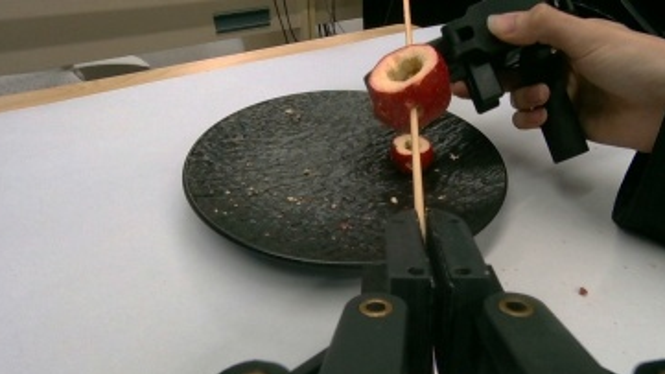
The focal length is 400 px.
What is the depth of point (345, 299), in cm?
20.5
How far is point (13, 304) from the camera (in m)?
0.191
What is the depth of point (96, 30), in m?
1.202
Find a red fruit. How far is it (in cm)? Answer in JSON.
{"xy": [406, 81], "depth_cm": 19.1}
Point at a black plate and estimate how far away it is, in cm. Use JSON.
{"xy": [295, 187], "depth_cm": 25.9}
